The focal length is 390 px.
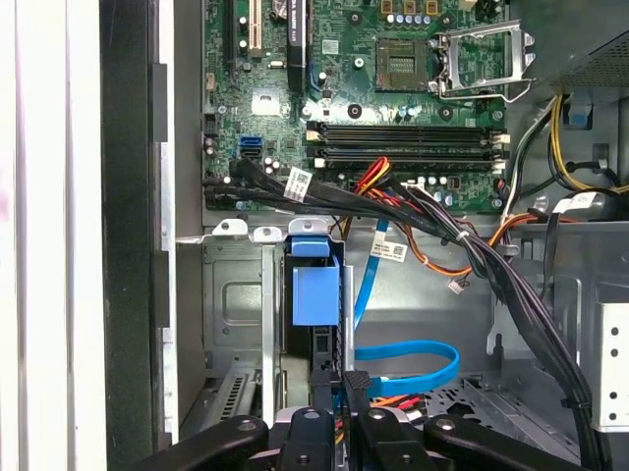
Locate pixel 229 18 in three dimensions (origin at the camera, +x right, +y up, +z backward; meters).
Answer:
(-0.063, 0.170, -0.297)

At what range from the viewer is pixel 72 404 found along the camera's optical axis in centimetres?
32.4

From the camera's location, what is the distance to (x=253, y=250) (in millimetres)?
323

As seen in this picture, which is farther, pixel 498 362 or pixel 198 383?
pixel 498 362

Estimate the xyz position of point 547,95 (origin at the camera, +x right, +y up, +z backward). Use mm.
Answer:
(190, 116, -311)

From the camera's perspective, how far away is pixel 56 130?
1.043 ft

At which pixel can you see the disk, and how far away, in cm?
(314, 295), 17.4 cm

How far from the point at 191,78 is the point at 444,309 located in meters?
0.27

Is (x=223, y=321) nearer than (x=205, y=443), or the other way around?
(x=205, y=443)

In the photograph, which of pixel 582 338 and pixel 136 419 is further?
pixel 582 338

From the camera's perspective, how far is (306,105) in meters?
0.31

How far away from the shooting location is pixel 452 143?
0.31 m

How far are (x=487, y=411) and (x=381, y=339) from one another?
96 mm

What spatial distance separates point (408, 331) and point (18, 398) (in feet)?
1.09

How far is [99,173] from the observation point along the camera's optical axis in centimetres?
15.2

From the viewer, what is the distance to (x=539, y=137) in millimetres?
324

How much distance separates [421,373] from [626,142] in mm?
264

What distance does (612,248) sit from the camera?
0.21 m
